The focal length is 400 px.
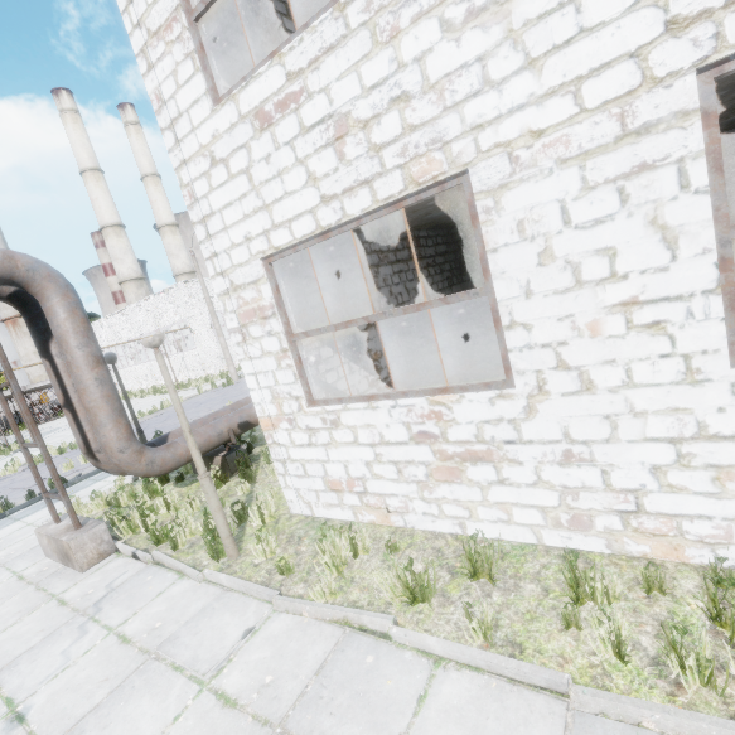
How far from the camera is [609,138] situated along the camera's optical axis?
121 inches

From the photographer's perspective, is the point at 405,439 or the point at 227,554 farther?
the point at 227,554

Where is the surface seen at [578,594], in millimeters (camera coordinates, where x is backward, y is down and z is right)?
(-3494, 1966, 1822)

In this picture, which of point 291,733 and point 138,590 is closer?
point 291,733

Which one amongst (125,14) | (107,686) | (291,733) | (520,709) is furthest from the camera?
(125,14)

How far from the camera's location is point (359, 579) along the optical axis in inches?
182

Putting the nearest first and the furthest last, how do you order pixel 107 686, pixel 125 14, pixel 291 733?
pixel 291 733, pixel 107 686, pixel 125 14

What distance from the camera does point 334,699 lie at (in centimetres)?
329

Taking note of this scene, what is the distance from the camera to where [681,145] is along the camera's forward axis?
9.46ft

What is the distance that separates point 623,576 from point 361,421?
312 cm

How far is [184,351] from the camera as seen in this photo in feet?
110

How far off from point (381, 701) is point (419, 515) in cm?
221

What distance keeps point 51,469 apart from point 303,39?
7277 millimetres

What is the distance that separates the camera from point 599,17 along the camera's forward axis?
9.57 ft

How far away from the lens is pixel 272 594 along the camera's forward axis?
180 inches

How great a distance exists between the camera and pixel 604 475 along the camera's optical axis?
150 inches

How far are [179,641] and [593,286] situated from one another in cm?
547

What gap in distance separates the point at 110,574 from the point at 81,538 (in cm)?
86

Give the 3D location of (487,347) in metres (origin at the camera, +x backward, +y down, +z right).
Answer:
(-12.15, -0.60, 3.59)

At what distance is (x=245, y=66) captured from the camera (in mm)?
6672

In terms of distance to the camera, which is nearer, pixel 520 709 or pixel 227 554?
pixel 520 709

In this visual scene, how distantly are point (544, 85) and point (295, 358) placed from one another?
3.97 meters

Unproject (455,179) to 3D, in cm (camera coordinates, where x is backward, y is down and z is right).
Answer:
(-379, -175, 82)
